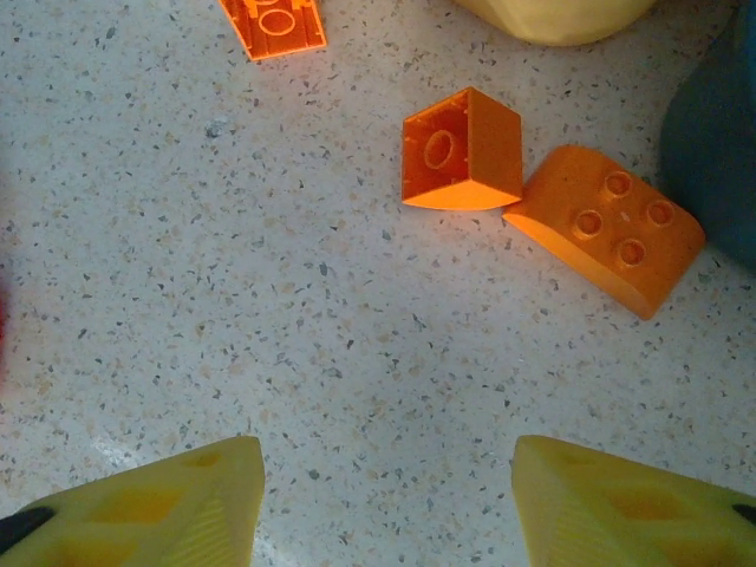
Is the paler orange block at (586, 209) still farther away than 200 millimeters along the line the tool tip is pointing? -> No
How far apart sideways are the gripper tips and the orange brick at (274, 28), and in what direction? Tell me briefly. -> Approximately 41 millimeters to the left.
How far to the left or right of where the gripper is pointing is the paler orange block at (586, 209)? Answer in a sentence. -> I'd say 65 millimeters to the right.
wrist view, how much up or down to line the jaws with the paler orange block at (586, 209)? Answer in a sentence. -> Offset is 29 millimeters up.
How far should the fingers shift up or down, in the wrist frame, to be in line with the orange brick at (274, 28)? Answer in a sentence. -> Move 83 millimeters up.
